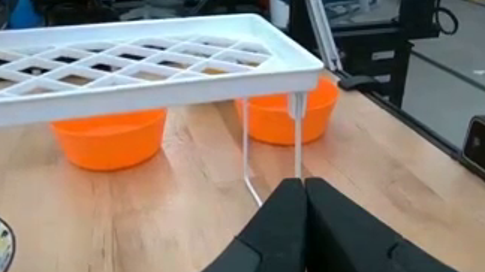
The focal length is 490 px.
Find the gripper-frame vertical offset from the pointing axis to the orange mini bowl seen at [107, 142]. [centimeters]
It's 11.4 cm down.

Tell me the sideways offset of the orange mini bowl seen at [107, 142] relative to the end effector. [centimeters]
From here, 15.3 cm left.

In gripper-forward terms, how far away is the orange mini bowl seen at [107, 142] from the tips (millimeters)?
Approximately 308 mm.

